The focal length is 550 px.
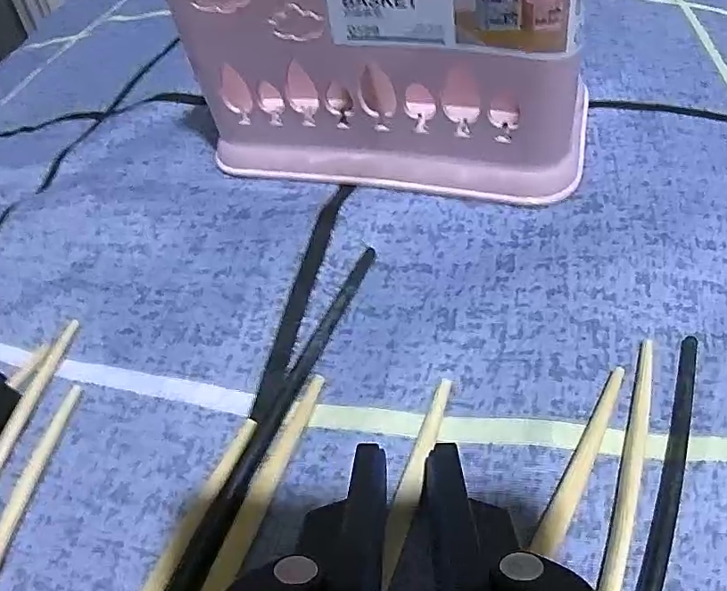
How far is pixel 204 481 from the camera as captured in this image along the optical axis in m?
0.134

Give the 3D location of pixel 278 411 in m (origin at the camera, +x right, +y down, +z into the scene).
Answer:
(-0.023, 0.031, 0.143)

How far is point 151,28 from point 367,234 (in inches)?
11.97

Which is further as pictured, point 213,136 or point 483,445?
point 213,136

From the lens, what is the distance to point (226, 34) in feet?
0.554

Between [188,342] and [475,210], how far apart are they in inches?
3.99

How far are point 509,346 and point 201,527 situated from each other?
3.70 inches

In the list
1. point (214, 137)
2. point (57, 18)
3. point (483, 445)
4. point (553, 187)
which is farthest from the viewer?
point (57, 18)

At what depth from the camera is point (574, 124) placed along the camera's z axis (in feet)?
0.589

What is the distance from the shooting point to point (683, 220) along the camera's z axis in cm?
16.0

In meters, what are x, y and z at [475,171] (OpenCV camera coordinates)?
(0.037, -0.042, 0.179)

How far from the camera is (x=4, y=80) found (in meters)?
0.386

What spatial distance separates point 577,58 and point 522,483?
0.397 feet

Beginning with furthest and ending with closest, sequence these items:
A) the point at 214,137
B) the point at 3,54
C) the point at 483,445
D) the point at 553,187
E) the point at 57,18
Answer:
the point at 3,54, the point at 57,18, the point at 214,137, the point at 553,187, the point at 483,445

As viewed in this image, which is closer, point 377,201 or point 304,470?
point 304,470

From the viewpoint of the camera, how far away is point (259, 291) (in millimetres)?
171

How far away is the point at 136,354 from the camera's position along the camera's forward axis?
0.164m

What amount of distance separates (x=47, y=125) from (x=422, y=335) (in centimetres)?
27.8

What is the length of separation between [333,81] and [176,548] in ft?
0.484

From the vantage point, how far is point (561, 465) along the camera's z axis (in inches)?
4.72

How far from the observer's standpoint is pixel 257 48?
171mm

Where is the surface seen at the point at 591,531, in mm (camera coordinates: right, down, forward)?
(52, 54, 109)

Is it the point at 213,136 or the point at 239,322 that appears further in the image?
the point at 213,136
